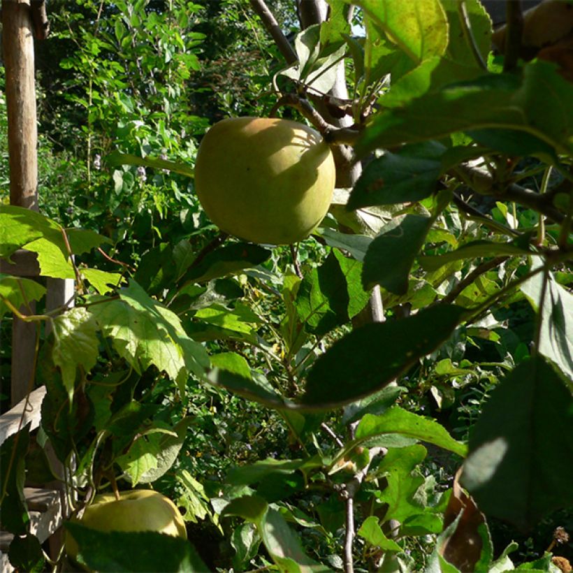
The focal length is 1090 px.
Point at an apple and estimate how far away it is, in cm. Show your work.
Location: (265, 179)
Edges: (196, 159), (330, 198)
Span in the image = sqrt((330 - 196)**2 + (198 - 159)**2) = 140 px
True span ~ 8.1 cm
Depth = focal length * true span / span in the image = 1090 * 8.1 / 140 = 63.1 cm
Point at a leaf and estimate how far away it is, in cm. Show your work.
Location: (377, 355)
Edges: (300, 401), (462, 309)
Span in the image = sqrt((462 - 300)**2 + (401 - 309)**2) = 186 px
True span ~ 7.6 cm
Depth = focal length * true span / span in the image = 1090 * 7.6 / 186 = 44.5 cm
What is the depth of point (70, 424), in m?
0.833
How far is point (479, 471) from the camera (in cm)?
40.8
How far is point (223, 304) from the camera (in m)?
0.853
